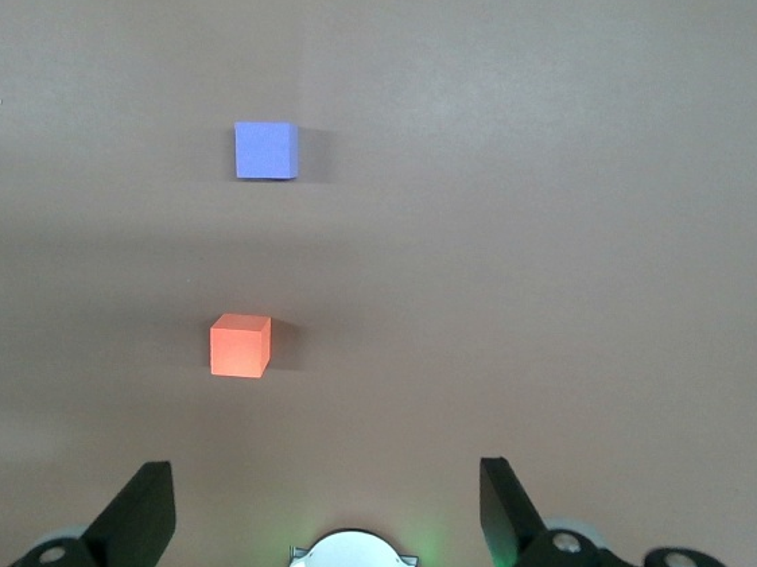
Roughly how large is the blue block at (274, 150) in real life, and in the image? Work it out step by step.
True span ≈ 6.6 cm
Endpoints: (236, 150), (297, 150)
Span in pixels = 297 - 236 = 61 px
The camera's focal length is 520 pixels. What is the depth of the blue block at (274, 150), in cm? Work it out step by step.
Distance from the camera = focal length * true span / span in pixels = 520 * 6.6 / 61 = 56.3 cm
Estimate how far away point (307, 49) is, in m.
0.598
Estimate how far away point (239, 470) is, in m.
0.734
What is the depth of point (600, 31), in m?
0.579
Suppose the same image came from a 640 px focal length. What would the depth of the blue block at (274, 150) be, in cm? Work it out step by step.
Distance from the camera = focal length * true span / span in pixels = 640 * 6.6 / 61 = 69.2 cm
